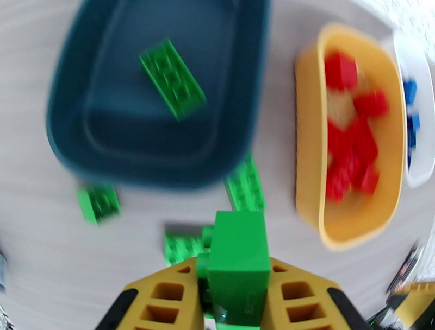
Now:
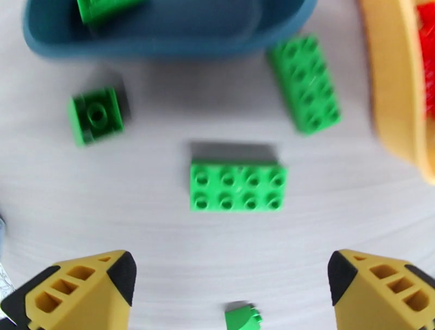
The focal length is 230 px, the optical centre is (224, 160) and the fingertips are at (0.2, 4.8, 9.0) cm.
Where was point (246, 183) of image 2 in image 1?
[201, 248]
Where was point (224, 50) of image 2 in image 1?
[187, 182]
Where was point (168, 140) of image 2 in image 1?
[149, 220]
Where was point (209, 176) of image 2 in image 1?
[176, 244]
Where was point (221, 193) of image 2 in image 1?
[185, 254]
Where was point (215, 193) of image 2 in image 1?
[180, 254]
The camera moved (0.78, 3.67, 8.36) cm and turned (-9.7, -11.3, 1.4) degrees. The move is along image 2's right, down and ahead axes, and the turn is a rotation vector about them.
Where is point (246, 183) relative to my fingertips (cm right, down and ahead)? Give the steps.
Same point in image 1: (201, 248)
Lens distortion: too large to triangulate
Estimated depth ≈ 14.1 cm
Right of the camera = (x - centre x) · depth / focal length = (246 - 224) · 14.1 / 230 = 1.3 cm
Down from the camera = (y - centre y) · depth / focal length = (183 - 160) · 14.1 / 230 = 1.4 cm
From the fingertips = (right, down, depth) - fingertips = (1.3, 1.4, 14.1) - (0.2, 4.8, 9.0) = (1.1, -3.4, 5.1) cm
Between the fingers? no
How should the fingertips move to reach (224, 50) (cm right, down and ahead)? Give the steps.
Same point in image 1: (187, 182)
Lens distortion: too large to triangulate
Estimated depth ≈ 8.0 cm
Right of the camera ≈ 0.0 cm
Down from the camera ≈ -4.2 cm
From the fingertips = (right, down, depth) - fingertips = (0.0, -4.2, 8.0) - (0.2, 4.8, 9.0) = (-0.2, -9.0, -1.0) cm
Between the fingers? no
